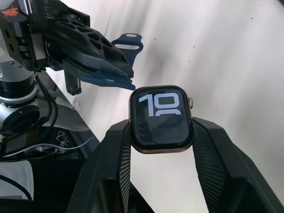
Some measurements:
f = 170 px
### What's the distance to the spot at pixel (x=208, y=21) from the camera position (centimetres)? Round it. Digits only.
16

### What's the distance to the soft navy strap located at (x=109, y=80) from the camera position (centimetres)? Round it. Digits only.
12

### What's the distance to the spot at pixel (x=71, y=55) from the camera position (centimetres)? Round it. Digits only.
12

